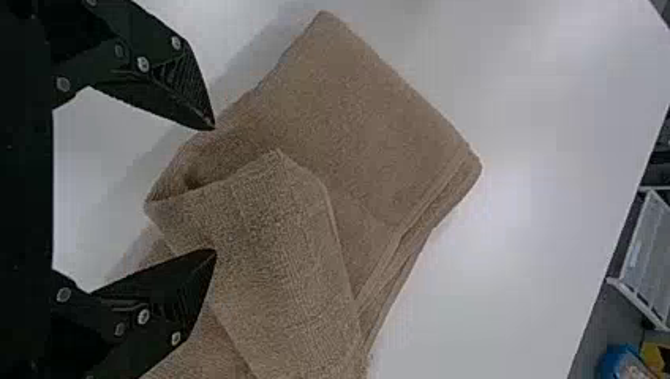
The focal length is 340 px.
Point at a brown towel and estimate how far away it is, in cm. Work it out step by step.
Pixel: (334, 112)
Opposite edges: (175, 156), (399, 287)
Size in pixels = √((399 - 175)² + (287 - 156)²) = 259 px
Real size ≈ 18.6 cm
Depth = focal length × real size / size in pixels = 340 × 18.6 / 259 = 24.4 cm
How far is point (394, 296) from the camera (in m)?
0.268
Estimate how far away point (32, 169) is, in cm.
9.3
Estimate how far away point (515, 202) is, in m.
0.337
